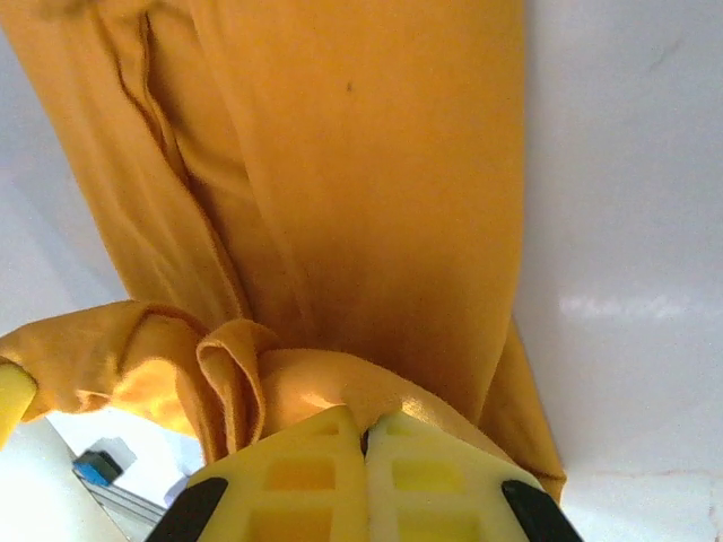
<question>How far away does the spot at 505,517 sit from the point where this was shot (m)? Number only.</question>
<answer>0.055</answer>
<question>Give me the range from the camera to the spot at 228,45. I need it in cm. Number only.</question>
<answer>13.9</answer>
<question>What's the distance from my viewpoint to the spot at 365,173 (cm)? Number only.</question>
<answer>14.4</answer>
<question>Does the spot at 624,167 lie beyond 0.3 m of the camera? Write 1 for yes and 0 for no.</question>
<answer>0</answer>
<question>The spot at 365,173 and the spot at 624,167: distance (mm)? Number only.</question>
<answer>73</answer>
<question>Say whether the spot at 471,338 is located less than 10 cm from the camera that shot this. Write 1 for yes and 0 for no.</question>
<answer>0</answer>
